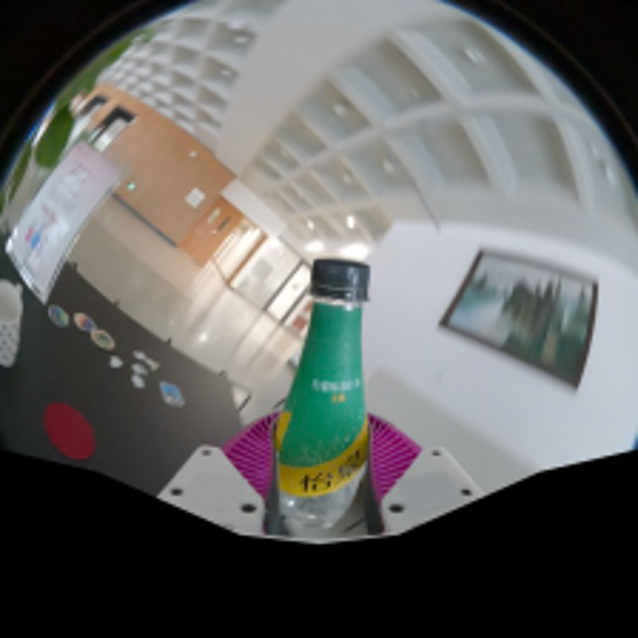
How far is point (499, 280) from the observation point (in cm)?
201.7

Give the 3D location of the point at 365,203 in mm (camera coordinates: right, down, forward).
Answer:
(816, -1998, 3975)

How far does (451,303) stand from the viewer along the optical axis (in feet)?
7.619

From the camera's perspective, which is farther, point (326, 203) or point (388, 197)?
point (326, 203)

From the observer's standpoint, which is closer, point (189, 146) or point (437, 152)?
point (437, 152)

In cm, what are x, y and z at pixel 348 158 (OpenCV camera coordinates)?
(44.3, -239.1, 314.6)

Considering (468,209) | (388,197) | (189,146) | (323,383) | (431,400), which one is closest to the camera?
(323,383)

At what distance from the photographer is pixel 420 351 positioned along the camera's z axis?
2253 millimetres

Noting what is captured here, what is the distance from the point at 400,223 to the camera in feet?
12.759

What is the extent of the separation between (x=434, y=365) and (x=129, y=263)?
146.92 inches

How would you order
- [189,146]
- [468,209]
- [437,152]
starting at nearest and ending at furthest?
[437,152], [468,209], [189,146]

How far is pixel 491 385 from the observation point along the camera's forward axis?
61.10 inches

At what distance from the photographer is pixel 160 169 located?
459.4 centimetres

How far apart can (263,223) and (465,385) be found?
6.430m

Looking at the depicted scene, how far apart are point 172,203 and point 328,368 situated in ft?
22.808

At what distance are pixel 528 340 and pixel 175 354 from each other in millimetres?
2328

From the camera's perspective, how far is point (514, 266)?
195.1 cm

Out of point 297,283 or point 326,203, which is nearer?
point 326,203

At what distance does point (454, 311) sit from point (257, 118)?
163.54 inches

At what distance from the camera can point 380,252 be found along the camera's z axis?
376.9 centimetres

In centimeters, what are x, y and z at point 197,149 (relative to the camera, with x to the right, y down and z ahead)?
(-326.6, -454.7, 491.8)

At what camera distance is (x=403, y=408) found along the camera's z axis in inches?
78.02

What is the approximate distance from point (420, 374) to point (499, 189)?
214.8 cm
